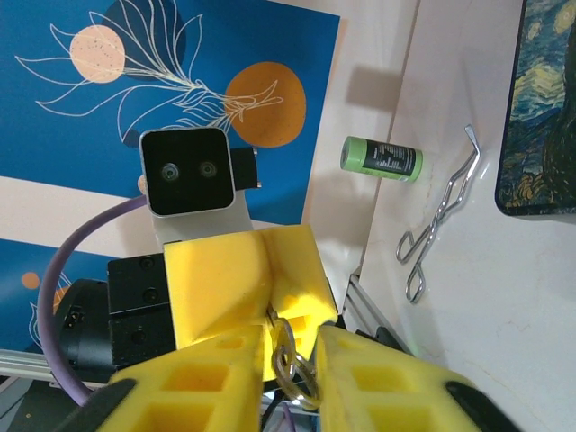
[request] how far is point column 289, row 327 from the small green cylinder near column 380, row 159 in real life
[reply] 44.2 cm
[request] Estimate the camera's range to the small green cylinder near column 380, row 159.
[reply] 49.9 cm
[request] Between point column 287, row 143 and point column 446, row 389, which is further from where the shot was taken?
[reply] Point column 287, row 143
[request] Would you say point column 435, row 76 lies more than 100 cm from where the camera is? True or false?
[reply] False
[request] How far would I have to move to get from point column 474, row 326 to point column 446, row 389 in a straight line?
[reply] 31.5 cm
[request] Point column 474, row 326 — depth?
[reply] 32.9 cm
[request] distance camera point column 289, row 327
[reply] 9.1 cm
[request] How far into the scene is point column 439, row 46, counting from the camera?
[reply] 51.5 cm
